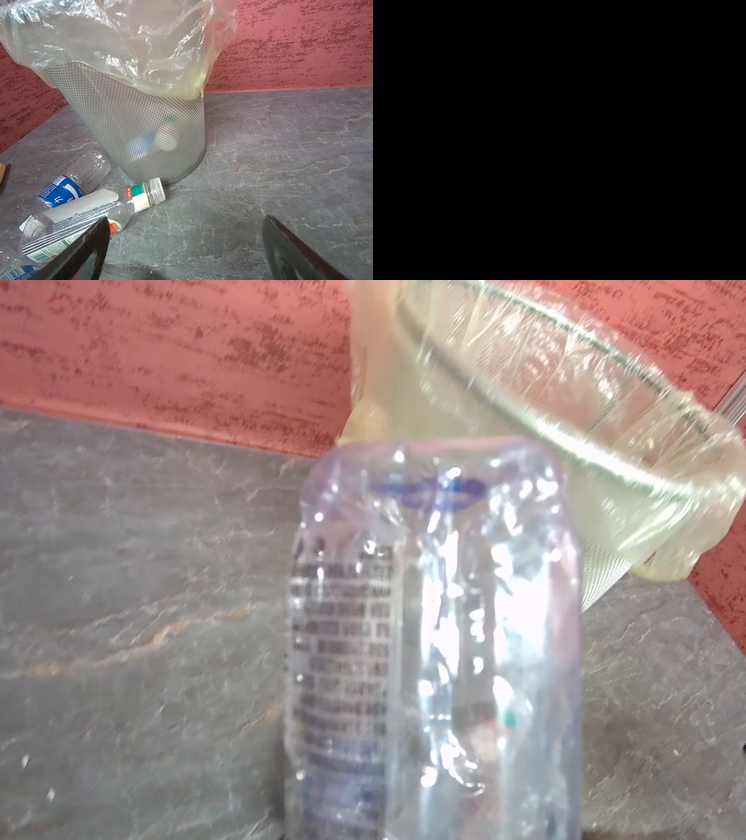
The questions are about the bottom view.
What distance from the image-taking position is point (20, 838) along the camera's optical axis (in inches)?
11.56

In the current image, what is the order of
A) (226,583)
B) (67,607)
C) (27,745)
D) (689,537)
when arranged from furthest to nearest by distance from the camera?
(226,583) > (67,607) > (27,745) > (689,537)

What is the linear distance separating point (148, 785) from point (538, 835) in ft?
1.079

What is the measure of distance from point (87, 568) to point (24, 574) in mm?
41

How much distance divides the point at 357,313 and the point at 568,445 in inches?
6.11

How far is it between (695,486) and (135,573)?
0.448 meters

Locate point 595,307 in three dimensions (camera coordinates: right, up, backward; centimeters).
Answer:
(29.8, 31.4, -57.3)

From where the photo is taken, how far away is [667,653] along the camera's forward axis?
1.898 ft

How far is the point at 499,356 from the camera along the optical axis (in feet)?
1.366

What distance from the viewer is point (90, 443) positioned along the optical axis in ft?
1.756

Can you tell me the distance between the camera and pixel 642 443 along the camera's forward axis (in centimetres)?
36.7

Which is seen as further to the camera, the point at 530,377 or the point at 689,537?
the point at 530,377

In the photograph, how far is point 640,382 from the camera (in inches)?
14.96

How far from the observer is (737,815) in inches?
16.98

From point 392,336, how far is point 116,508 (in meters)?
0.353

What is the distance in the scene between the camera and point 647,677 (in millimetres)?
535

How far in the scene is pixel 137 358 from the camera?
548 millimetres

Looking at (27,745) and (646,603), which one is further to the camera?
(646,603)

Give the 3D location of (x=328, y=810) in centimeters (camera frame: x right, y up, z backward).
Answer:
(-0.7, -3.9, -7.5)

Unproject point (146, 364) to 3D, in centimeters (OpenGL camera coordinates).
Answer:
(-24.8, 20.4, -55.4)

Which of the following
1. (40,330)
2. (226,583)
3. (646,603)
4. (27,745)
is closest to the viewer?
(27,745)

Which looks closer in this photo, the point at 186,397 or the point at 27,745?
the point at 27,745

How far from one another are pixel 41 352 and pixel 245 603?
0.341 m
